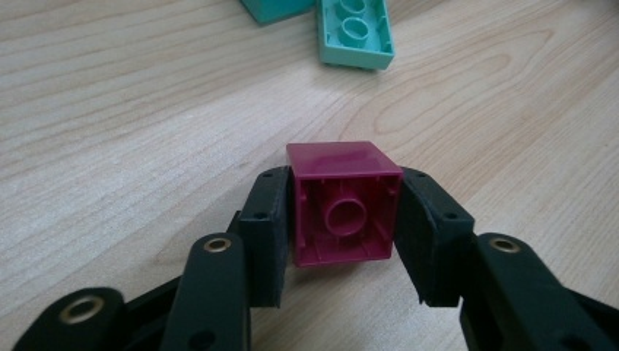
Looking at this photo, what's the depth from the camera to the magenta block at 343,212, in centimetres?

Roughly 9.1 centimetres

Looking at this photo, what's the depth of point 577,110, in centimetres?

Roughly 17.2 centimetres

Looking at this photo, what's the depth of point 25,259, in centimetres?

Roughly 9.2 centimetres

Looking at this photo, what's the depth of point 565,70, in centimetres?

Roughly 18.4 centimetres

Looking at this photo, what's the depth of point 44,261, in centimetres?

Roughly 9.3 centimetres

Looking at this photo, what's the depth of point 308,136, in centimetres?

Roughly 12.9 centimetres

